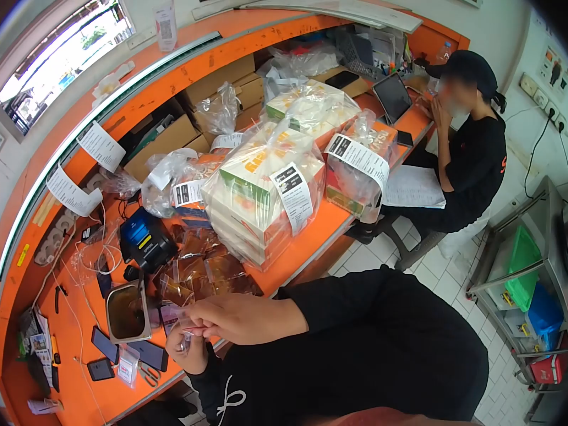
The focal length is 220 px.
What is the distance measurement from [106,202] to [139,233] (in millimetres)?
367

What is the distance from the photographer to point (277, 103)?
18.55 inches

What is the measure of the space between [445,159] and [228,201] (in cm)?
72.3

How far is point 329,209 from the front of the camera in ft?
1.88

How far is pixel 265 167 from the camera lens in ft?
1.25

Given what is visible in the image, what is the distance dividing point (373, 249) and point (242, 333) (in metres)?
1.27

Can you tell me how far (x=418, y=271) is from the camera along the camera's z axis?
1.21 metres

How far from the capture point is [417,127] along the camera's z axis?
2.325 feet

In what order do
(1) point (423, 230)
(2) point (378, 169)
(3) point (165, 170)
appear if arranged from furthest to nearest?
(1) point (423, 230) > (3) point (165, 170) > (2) point (378, 169)

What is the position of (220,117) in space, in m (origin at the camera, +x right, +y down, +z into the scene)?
(-0.191, -0.292, 0.599)

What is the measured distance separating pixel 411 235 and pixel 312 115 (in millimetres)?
1273

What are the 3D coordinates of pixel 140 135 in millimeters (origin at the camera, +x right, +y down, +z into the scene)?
(-414, -231, 504)

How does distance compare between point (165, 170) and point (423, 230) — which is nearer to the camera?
point (165, 170)

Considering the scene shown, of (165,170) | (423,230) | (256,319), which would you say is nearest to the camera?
(256,319)

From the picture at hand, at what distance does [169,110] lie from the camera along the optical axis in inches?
21.26

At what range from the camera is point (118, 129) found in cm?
32.5

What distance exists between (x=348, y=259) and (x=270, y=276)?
2.890 feet

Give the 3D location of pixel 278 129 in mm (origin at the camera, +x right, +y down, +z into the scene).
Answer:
(-10, -172, 423)

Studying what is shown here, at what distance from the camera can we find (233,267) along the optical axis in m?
0.53

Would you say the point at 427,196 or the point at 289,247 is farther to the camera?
the point at 427,196

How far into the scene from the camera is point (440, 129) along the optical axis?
61.1 cm

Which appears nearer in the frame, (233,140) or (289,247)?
(289,247)

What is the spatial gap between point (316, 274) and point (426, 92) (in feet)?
3.82
